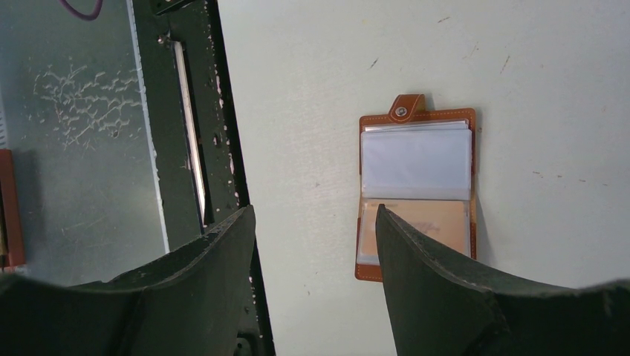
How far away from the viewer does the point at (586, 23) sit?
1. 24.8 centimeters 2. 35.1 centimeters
1
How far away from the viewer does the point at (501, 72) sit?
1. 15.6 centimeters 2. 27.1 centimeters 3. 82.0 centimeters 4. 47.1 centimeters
2
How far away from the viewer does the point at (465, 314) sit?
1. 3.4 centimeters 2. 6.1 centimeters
2
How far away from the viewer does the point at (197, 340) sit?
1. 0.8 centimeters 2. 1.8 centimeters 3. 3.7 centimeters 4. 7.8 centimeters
4
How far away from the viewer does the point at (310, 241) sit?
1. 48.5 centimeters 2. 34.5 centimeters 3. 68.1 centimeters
2
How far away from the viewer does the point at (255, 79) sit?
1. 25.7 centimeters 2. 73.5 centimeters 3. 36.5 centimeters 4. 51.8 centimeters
3
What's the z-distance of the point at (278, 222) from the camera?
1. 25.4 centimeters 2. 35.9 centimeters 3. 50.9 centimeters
2
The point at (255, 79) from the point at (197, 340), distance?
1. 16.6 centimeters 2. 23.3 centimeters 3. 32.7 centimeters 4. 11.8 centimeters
3
